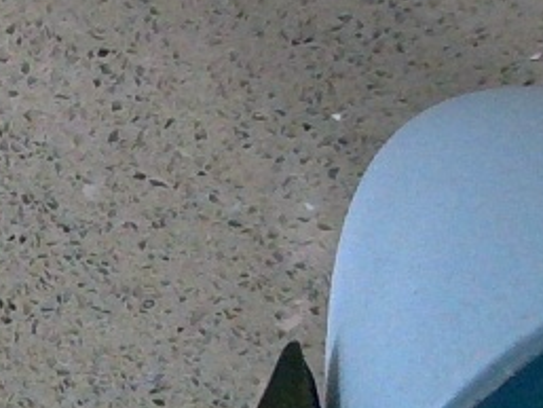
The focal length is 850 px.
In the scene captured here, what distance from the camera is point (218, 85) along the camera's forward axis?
21.6 cm

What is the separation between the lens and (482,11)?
21.8 centimetres

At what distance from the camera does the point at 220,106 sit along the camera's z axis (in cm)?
21.6

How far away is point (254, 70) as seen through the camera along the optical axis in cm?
21.6

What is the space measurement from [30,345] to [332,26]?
0.375 ft

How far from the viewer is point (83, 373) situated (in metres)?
0.22

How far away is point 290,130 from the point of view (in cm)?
21.8

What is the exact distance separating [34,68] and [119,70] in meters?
0.02

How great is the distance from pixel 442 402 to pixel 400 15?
164 mm

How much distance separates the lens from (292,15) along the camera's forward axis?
215 millimetres

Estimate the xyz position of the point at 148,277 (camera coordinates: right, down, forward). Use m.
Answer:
(-0.032, 0.019, 0.219)

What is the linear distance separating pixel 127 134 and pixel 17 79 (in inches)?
1.24

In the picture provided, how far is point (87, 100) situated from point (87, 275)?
0.04 metres

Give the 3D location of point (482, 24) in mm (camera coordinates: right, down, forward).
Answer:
(54, -46, 218)

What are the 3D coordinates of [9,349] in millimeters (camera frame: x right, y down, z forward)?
(-69, 38, 219)

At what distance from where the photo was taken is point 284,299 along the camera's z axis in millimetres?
221

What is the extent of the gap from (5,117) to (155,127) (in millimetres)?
39

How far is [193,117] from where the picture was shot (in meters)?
0.22
